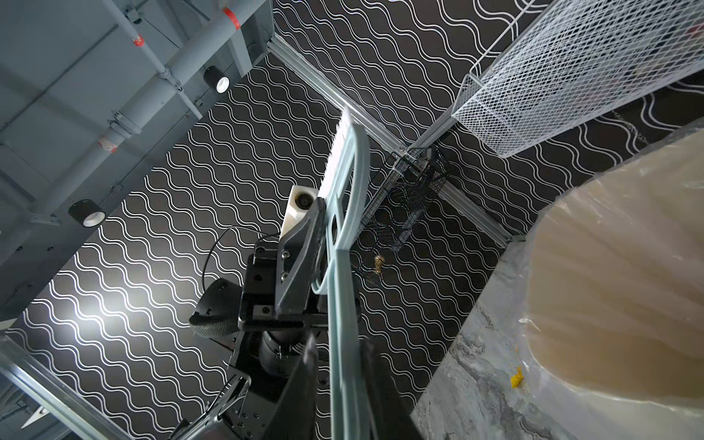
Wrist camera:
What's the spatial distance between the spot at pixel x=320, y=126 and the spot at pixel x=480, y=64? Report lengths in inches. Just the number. 17.9
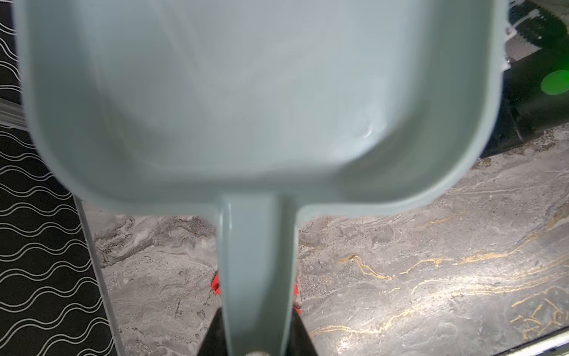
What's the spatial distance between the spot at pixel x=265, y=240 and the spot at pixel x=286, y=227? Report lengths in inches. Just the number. 0.3
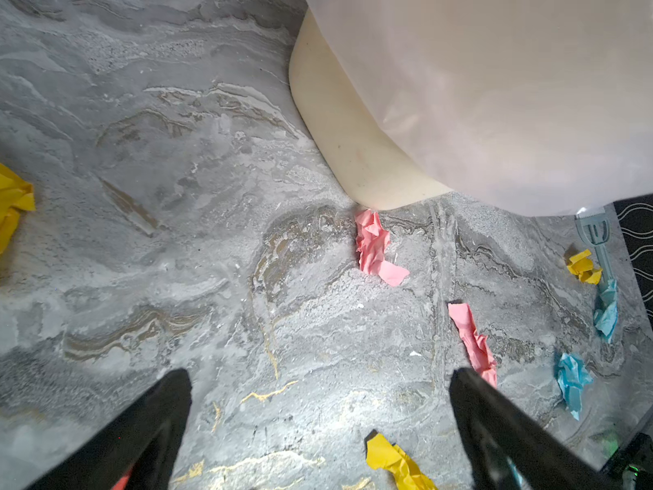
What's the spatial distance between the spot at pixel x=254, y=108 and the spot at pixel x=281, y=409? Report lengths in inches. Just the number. 9.7
